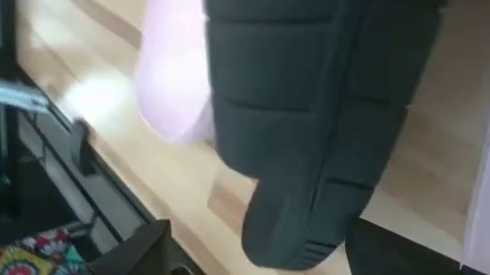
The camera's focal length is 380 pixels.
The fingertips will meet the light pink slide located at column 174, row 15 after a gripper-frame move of 2 inches left, 2 inches up and 6 inches forward.
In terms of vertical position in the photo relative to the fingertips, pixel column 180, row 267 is further down.
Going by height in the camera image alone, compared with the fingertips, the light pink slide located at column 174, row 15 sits higher.
